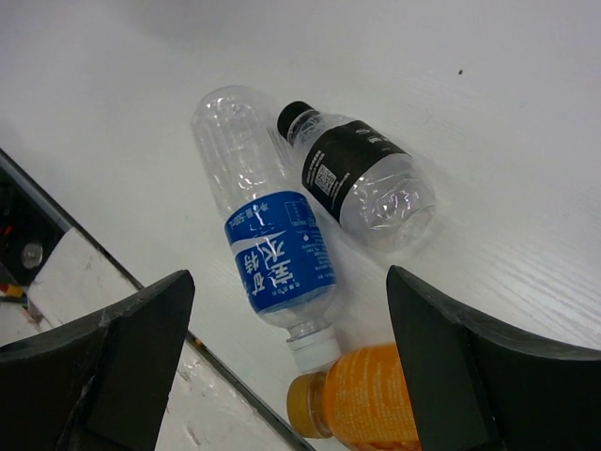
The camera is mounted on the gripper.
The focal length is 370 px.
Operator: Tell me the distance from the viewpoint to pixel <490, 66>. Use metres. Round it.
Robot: Approximately 0.27 m.
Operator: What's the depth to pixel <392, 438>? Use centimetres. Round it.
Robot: Roughly 19 cm from the viewpoint.
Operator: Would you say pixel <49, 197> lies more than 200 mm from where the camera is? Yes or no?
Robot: yes
